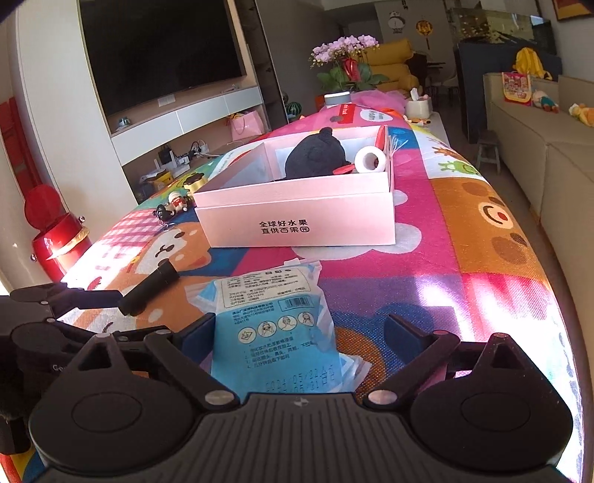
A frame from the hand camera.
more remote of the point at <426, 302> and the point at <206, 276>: the point at <206, 276>
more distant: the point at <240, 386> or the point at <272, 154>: the point at <272, 154>
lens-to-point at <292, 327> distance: 11 cm
